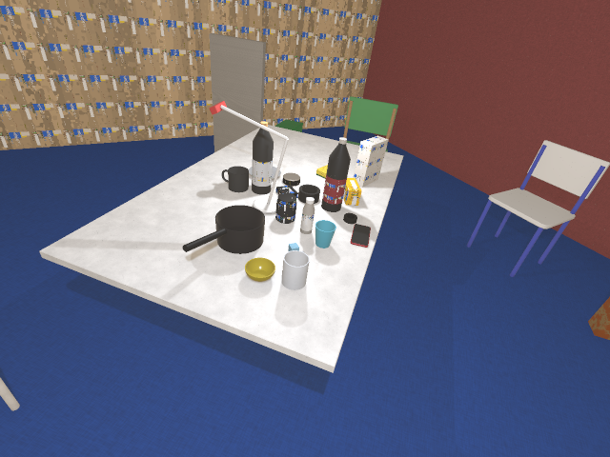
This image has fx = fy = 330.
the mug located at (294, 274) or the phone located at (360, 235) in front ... the mug
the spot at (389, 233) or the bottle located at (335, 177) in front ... the bottle located at (335, 177)
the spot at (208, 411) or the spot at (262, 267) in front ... the spot at (262, 267)
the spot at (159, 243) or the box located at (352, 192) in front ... the spot at (159, 243)
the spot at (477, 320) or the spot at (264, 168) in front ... the spot at (264, 168)
